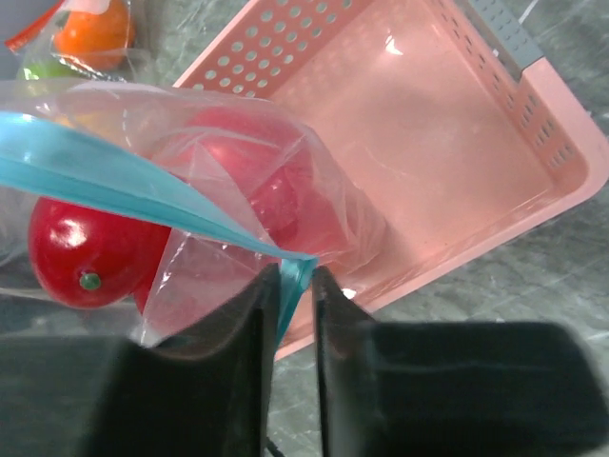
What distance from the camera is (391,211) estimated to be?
0.29 m

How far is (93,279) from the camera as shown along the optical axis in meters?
0.14

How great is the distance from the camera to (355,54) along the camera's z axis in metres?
0.29

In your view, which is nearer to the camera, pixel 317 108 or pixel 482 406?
pixel 482 406

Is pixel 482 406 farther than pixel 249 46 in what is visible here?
No

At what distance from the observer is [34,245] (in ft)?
0.45

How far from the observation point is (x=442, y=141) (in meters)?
0.27

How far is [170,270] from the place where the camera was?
15.0 cm

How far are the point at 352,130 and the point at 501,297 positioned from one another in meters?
0.16

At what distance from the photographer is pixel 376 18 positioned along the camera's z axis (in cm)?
28.5

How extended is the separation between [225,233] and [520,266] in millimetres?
207

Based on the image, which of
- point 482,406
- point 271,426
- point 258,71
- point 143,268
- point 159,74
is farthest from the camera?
point 159,74

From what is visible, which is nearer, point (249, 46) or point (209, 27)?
point (249, 46)

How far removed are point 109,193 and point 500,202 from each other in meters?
0.23

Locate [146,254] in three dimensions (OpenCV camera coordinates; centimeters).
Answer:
(-6.6, 1.2, 14.9)

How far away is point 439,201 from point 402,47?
0.12 m

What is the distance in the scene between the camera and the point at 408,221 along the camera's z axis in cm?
28.0

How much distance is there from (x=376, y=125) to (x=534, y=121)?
115 millimetres

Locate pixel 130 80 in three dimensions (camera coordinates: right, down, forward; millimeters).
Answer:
(-206, -165, 422)

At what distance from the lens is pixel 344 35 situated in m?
0.30

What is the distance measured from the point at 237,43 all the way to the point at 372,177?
0.456 ft

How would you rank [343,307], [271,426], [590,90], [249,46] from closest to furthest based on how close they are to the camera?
[343,307] → [590,90] → [249,46] → [271,426]

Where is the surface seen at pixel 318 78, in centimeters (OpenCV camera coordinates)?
(0.5, -12.3, 31.1)
